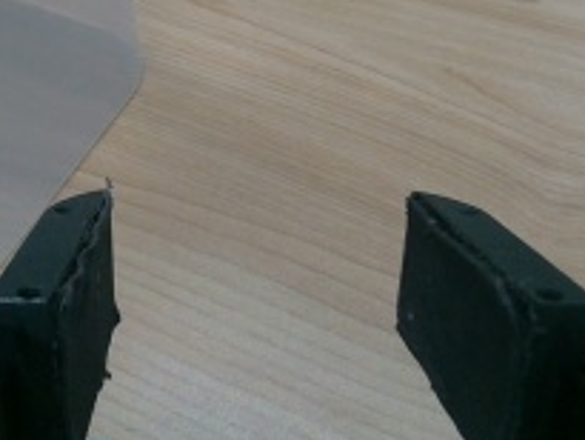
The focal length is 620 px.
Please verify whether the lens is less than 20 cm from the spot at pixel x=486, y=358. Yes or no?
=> Yes
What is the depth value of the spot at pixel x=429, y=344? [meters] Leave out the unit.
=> 0.095
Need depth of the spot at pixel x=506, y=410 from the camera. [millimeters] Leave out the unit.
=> 77
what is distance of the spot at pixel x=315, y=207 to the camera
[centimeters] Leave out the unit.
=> 22.1
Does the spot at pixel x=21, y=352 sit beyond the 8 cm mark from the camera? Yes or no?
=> No
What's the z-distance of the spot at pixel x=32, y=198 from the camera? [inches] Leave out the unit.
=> 8.0
